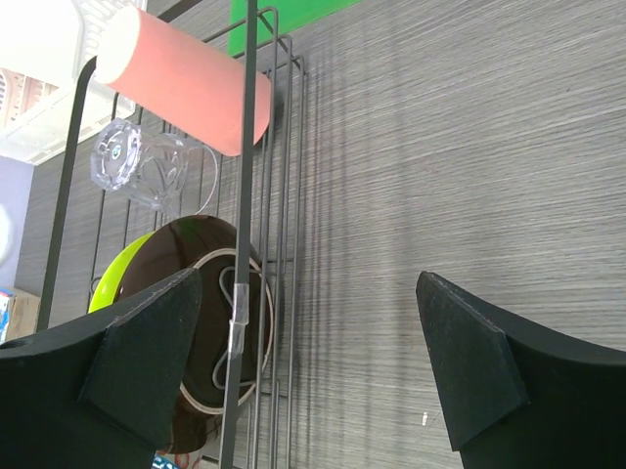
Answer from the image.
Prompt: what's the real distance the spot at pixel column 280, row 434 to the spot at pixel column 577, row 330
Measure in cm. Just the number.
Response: 23.3

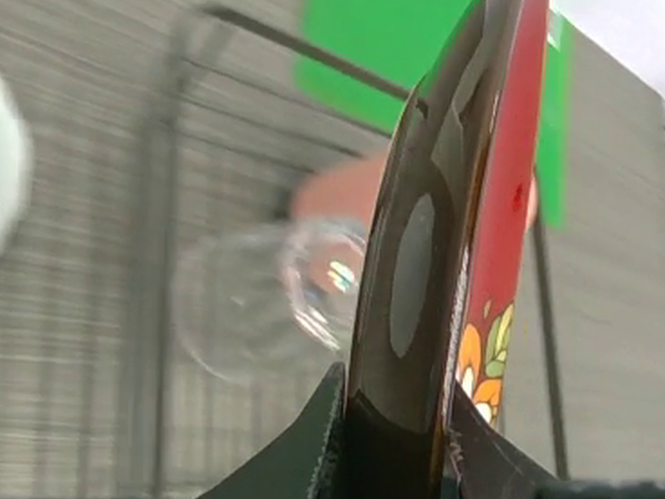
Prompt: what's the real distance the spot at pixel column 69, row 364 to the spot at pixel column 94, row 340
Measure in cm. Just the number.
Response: 1.7

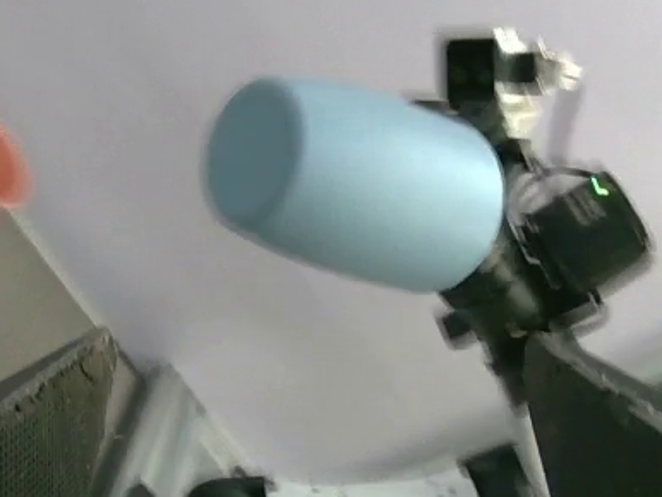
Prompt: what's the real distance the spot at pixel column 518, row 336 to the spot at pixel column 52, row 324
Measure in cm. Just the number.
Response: 46.2

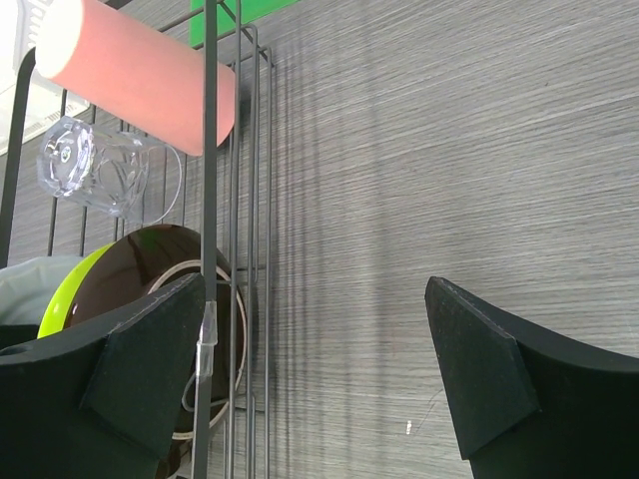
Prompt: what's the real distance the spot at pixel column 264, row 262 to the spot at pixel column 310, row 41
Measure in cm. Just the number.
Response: 19.7

